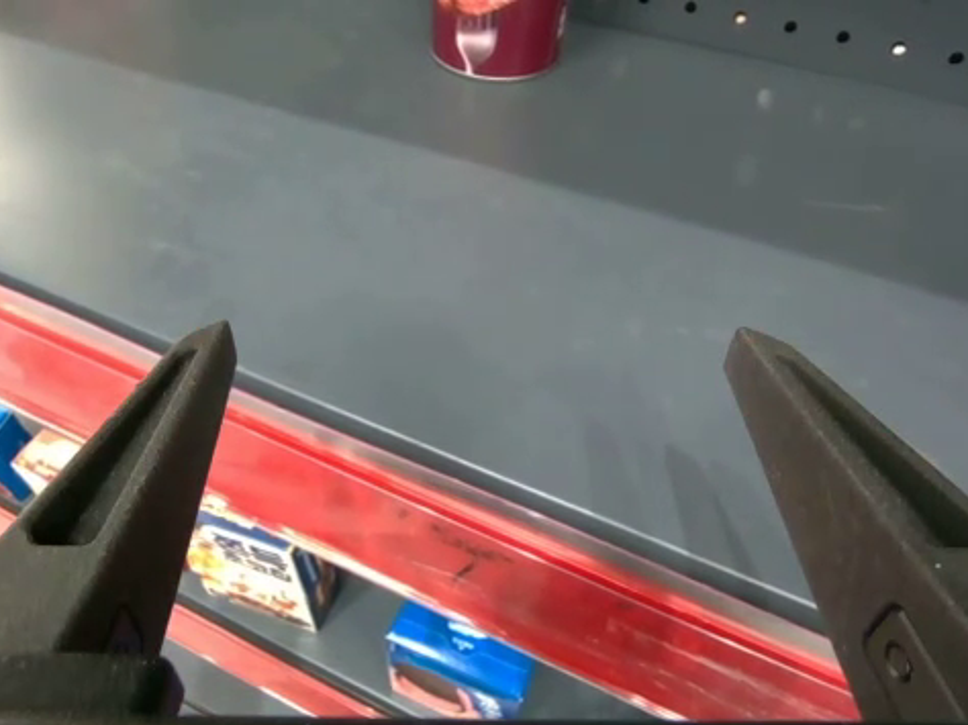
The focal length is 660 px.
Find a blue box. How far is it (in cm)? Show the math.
Location: (462, 672)
Edge pixels: (388, 637), (522, 703)
Apparent size = √((522 - 388)² + (703 - 637)²) = 149 px
Real size ≈ 9.3 cm
Depth = focal length · real size / apparent size = 660 · 9.3 / 149 = 41.2 cm
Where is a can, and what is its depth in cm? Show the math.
Location: (497, 37)
Edge pixels: (433, 39), (560, 39)
Apparent size = 560 - 433 = 127 px
Real size ≈ 6.2 cm
Depth = focal length · real size / apparent size = 660 · 6.2 / 127 = 32.2 cm
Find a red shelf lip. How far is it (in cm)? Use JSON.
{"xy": [670, 644], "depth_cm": 18.1}
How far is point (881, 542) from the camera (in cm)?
8.0
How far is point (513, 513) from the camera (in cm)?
18.9
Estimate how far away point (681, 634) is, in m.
0.18
